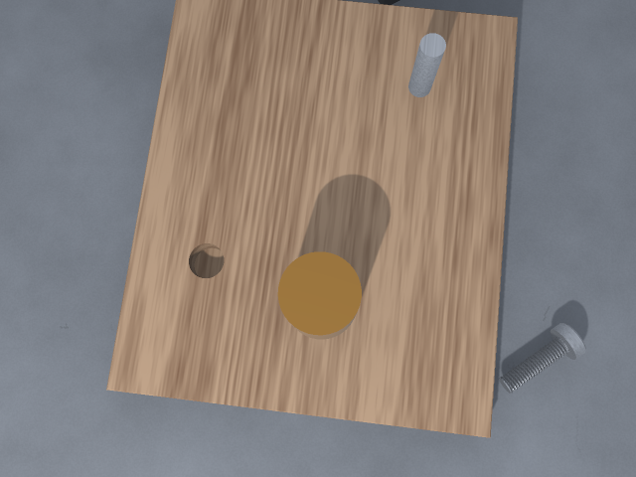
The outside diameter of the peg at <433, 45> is 1 centimeter.
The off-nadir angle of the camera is 11 deg.
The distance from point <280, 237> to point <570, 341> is 13 centimeters.
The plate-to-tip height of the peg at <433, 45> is 4 centimeters.
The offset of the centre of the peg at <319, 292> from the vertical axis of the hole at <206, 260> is 5 centimeters.
